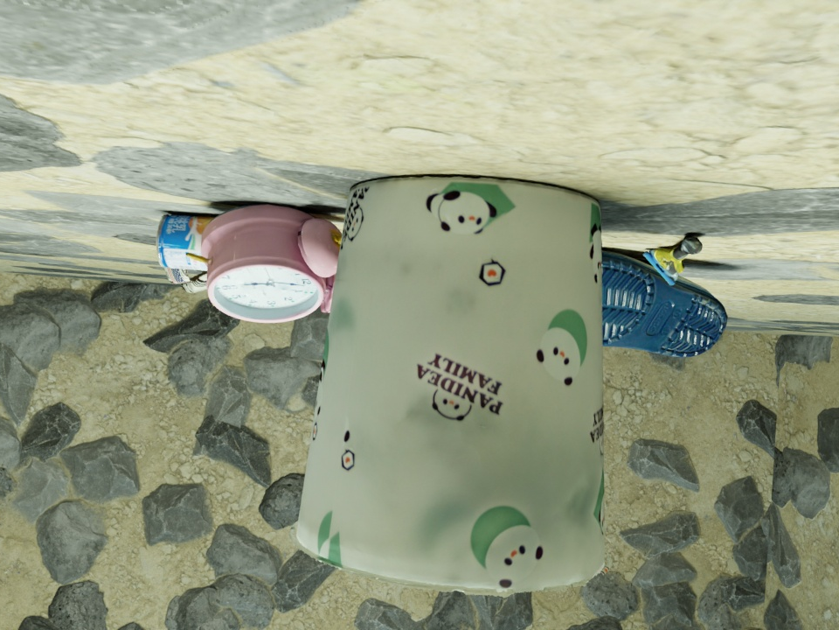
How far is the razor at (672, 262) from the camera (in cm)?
73.2
